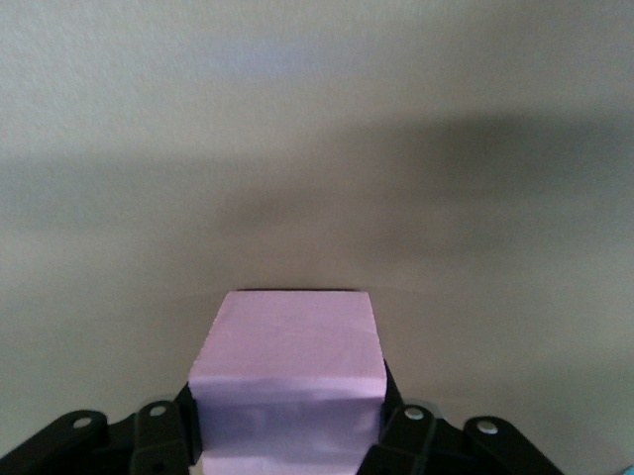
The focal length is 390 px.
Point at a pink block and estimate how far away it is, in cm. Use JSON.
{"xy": [287, 376], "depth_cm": 11.6}
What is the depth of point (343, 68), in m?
0.140
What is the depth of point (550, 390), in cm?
19.9
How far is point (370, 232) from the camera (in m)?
0.163
